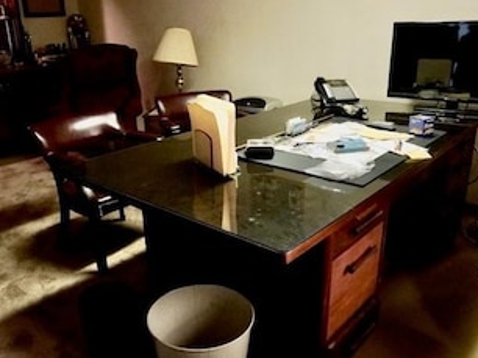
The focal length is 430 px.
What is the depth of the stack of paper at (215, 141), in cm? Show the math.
Edge pixels: (214, 96), (217, 173)
Real size across the line of sight ≈ 26.9 cm
Size in pixels = √((217 - 214)² + (173 - 96)²) = 77 px
Distance = focal length · real size / size in pixels = 430 · 26.9 / 77 = 150.2 cm
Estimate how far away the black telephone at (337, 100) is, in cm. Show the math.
Edge pixels: (315, 112), (367, 112)
Real size across the line of sight ≈ 28.6 cm
Size in pixels = 367 - 315 = 52 px
Distance = focal length · real size / size in pixels = 430 · 28.6 / 52 = 236.5 cm
